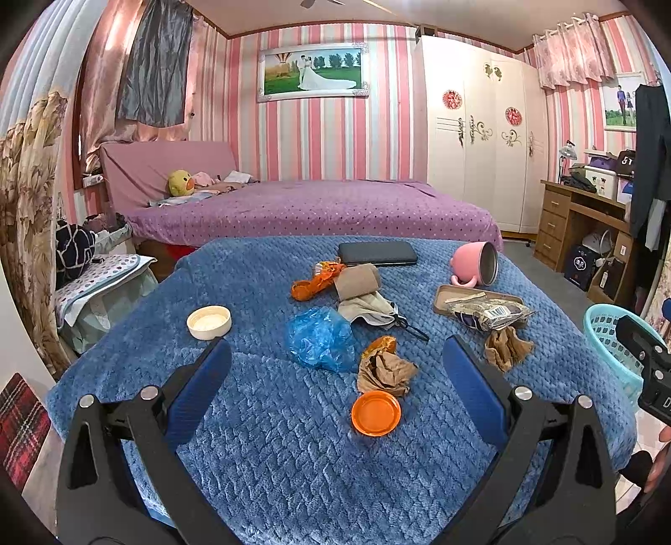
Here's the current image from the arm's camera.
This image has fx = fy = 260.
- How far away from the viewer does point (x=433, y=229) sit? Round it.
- 110 cm
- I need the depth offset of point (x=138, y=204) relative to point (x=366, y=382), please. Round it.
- 116 cm
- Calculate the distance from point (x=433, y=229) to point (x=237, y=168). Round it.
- 275 cm
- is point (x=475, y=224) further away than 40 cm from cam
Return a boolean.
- true
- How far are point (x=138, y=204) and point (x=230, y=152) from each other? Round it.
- 179 cm
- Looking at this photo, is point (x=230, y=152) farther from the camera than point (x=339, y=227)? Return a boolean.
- true
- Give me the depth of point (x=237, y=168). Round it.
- 297 cm
